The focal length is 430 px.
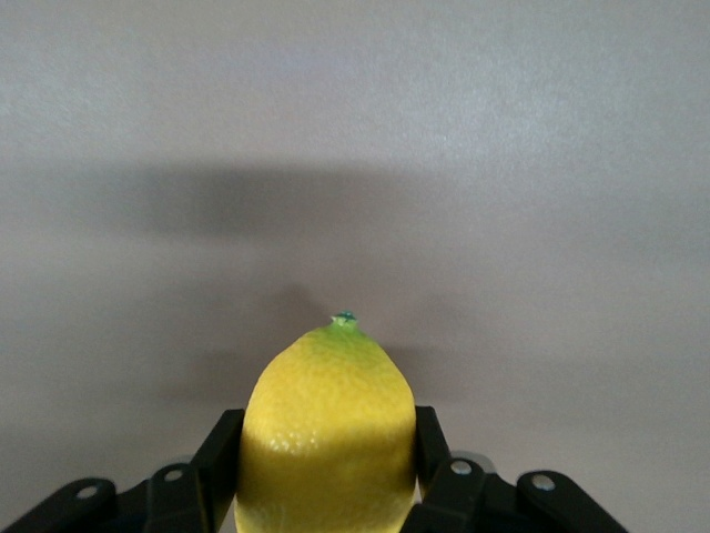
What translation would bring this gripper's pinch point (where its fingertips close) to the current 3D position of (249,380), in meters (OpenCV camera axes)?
(-0.042, -0.005, 0.045)

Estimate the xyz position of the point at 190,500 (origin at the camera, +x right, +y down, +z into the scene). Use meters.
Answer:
(-0.039, 0.054, 0.099)

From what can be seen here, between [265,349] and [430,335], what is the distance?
7.8cm

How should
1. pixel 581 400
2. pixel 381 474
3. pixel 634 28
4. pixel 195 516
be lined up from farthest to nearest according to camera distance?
pixel 581 400 > pixel 634 28 > pixel 381 474 > pixel 195 516

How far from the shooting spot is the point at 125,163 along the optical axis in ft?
0.608

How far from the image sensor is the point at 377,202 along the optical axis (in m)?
0.185

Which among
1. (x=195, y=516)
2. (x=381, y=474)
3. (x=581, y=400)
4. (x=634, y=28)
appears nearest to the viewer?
(x=195, y=516)

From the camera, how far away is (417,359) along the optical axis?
20.2cm

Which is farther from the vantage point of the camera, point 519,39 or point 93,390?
point 93,390

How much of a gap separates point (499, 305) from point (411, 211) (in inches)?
2.33

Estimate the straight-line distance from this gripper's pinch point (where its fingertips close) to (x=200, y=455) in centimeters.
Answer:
5.4

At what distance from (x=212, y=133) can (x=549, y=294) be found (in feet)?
0.535

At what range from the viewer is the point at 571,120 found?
173 mm

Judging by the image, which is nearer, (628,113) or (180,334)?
(628,113)

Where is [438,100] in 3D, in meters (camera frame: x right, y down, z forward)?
(0.033, -0.068, 0.174)

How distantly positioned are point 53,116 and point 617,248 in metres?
0.249

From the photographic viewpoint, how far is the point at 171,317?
0.202 m

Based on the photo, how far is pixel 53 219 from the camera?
7.59 inches

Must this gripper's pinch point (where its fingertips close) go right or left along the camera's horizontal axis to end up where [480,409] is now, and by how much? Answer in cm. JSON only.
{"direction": "right", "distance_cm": 7.0}

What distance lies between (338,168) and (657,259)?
14.4 cm

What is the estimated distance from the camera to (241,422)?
14.9cm

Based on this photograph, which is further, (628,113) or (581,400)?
(581,400)

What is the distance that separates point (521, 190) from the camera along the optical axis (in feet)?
0.594

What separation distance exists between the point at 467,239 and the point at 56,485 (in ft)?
0.823

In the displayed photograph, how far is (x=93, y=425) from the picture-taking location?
8.63 inches

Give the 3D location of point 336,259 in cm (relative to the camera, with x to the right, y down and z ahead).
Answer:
(-0.9, -0.4, 19.2)

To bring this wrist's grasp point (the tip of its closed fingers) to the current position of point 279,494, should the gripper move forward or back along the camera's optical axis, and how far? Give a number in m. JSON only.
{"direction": "back", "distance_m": 0.036}
